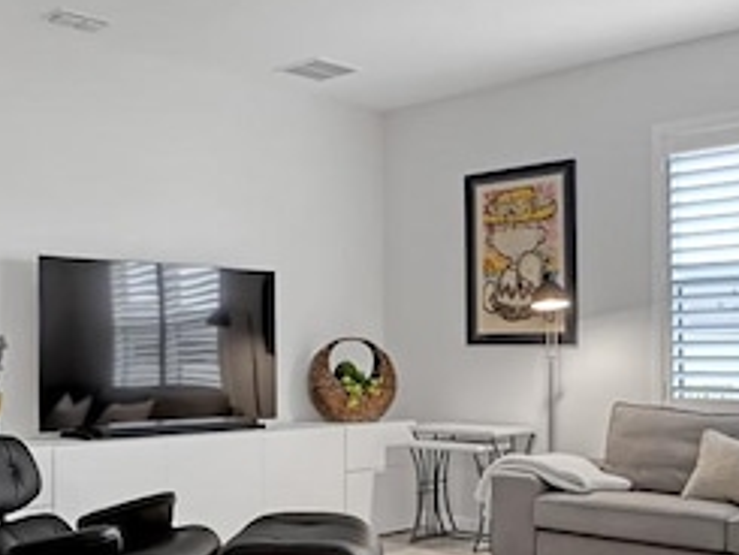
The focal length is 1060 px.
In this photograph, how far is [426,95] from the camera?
22.5 ft

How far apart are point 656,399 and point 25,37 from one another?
381cm

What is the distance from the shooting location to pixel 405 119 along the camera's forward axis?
23.6 feet

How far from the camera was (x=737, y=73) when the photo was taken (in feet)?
18.3

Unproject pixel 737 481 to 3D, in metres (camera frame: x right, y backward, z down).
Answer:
(1.66, -4.79, 0.92)

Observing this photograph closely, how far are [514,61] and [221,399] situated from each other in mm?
2536

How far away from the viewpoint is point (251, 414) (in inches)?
239

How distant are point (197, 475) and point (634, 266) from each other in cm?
264

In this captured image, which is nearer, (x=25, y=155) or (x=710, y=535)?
(x=710, y=535)

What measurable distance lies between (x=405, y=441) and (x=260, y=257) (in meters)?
1.43

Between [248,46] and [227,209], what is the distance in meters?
1.00

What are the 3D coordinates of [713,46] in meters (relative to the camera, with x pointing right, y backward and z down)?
(1.79, -5.68, -1.20)

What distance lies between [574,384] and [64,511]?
2960 mm

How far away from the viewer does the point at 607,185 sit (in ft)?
19.9

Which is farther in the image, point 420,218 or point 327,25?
point 420,218

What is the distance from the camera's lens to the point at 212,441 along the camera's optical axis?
5.50 metres

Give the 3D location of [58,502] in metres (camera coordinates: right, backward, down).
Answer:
(-1.44, -4.81, 1.04)

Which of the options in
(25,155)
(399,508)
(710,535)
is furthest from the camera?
(399,508)

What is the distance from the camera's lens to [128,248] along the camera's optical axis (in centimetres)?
575

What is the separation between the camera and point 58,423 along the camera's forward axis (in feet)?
17.1

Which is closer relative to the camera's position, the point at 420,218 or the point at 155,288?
the point at 155,288

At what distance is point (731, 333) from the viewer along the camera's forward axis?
553 centimetres

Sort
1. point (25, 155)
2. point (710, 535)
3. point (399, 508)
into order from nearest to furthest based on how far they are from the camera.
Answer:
point (710, 535) → point (25, 155) → point (399, 508)
